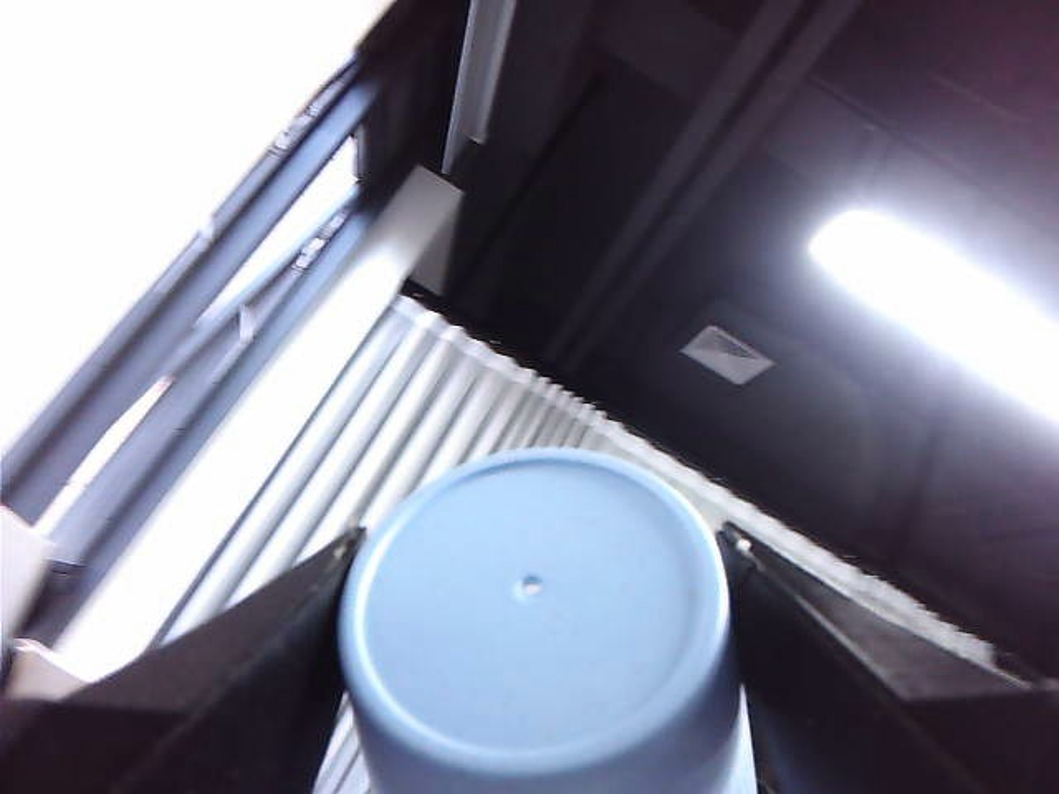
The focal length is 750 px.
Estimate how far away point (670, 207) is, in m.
2.751
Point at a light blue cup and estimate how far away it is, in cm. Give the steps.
Pixel: (535, 644)
Opposite edges: (340, 621), (728, 621)
Apparent size = 728 − 340 = 388 px
Actual size ≈ 5.3 cm
Distance from the camera = focal length × actual size / apparent size = 750 × 5.3 / 388 = 10.2 cm
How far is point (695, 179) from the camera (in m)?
2.580
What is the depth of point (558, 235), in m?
3.331
